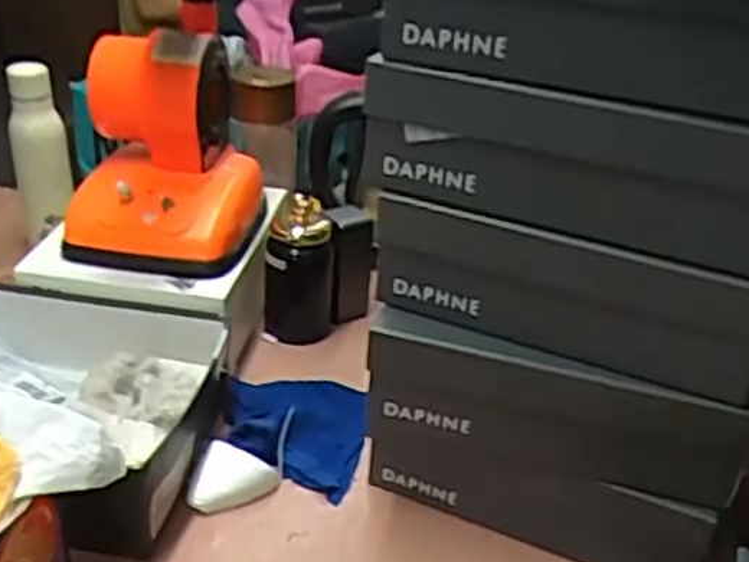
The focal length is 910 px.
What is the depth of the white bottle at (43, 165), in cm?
110.7
